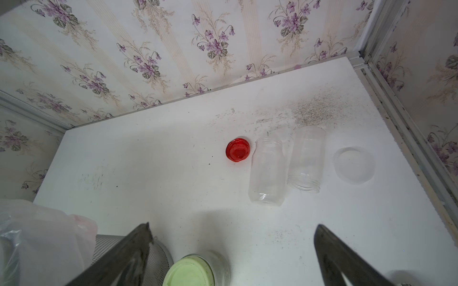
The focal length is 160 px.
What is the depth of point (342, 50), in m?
0.50
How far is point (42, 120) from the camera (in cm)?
65.8
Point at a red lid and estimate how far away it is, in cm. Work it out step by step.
Position in the image: (237, 149)
Edges: (226, 156), (249, 144)
Size in the image = sqrt((249 - 226)^2 + (156 - 144)^2) = 26 px
Actual size ≈ 6.7 cm
Distance from the camera = focal length * actual size / size in the image = 160 * 6.7 / 26 = 41.2 cm
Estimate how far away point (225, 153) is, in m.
0.44
